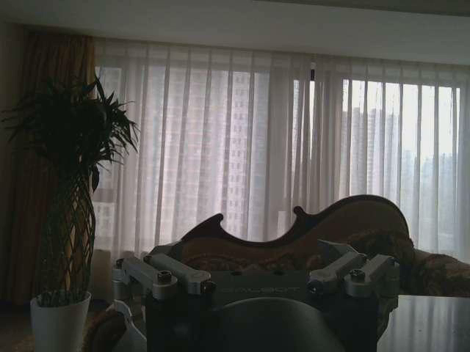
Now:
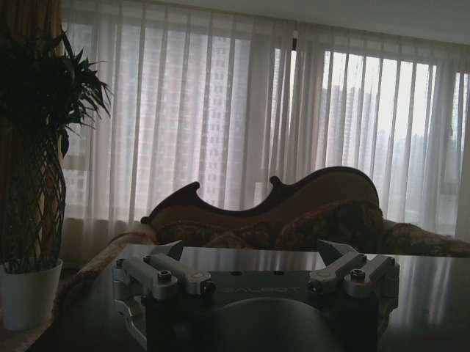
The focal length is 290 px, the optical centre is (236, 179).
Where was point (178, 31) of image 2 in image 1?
[201, 67]
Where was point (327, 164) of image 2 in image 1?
[351, 192]
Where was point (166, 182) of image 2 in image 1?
[190, 213]
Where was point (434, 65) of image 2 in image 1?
[457, 88]
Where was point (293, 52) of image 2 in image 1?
[311, 82]
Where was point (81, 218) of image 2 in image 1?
[108, 248]
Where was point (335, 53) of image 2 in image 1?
[353, 82]
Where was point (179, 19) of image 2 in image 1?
[201, 58]
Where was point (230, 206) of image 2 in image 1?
[254, 236]
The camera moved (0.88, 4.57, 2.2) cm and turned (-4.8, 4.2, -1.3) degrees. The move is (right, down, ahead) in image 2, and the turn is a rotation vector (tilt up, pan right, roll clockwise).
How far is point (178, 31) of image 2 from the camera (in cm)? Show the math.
In image 1: (201, 67)
Lens distortion: small
Without the rotation = (201, 67) rotated by (4.8, -4.2, 1.3) degrees = (180, 35)
Shift in y = 35 - 31 = 4 px, too small to triangulate
Estimated depth ≈ 246.4 cm
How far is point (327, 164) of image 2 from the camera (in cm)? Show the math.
In image 1: (351, 192)
Lens distortion: small
Without the rotation = (351, 192) rotated by (4.8, -4.2, 1.3) degrees = (327, 170)
Shift in y = 170 - 164 = 6 px, too small to triangulate
Estimated depth ≈ 269.3 cm
